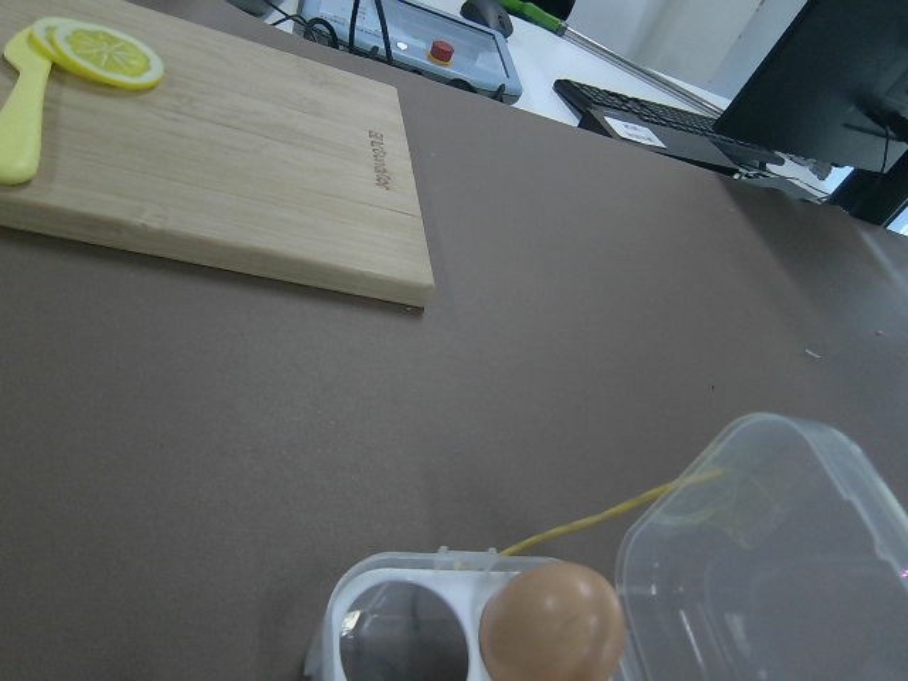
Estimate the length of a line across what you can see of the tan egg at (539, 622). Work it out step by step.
True span ≈ 4.4 cm
Opposite edges: (481, 622), (623, 622)
Apparent span = 623 - 481 = 142 px
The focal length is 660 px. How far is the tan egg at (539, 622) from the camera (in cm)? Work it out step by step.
Distance = focal length · true span / apparent span = 660 · 4.4 / 142 = 20.5 cm
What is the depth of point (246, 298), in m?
0.321
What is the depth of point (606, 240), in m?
0.514
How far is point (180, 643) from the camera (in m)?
0.206
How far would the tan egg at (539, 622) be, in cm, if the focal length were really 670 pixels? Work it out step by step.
Distance = focal length · true span / apparent span = 670 · 4.4 / 142 = 20.8 cm
